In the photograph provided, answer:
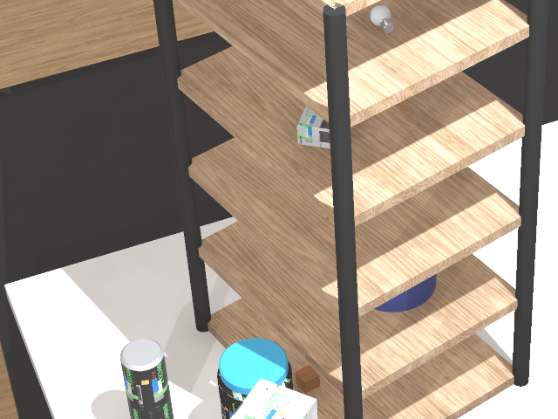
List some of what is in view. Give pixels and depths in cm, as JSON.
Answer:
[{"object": "bulb", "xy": [382, 17], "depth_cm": 180.7}, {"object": "jar", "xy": [249, 370], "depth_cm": 201.8}]

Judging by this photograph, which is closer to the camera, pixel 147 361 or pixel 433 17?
pixel 433 17

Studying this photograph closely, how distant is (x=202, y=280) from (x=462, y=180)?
38.3 centimetres

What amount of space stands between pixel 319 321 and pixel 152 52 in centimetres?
55.6

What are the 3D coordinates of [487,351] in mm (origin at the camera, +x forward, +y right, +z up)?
(2200, 267, -181)

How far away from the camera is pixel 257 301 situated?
2101mm

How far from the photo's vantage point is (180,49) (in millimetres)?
2433

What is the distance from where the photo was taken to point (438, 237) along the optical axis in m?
1.969

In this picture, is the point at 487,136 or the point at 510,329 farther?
the point at 510,329

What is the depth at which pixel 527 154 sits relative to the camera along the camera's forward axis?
6.304 feet

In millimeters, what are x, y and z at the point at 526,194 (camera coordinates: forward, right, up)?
(1960, 281, 17)

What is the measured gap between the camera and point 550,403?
7.043 feet

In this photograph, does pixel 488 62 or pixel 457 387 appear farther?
pixel 488 62

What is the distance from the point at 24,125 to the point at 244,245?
1.400 feet

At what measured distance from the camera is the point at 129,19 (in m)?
4.024

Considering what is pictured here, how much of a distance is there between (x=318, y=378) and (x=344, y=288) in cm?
33.9

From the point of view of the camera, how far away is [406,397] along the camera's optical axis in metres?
2.149

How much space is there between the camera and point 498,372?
7.126 feet
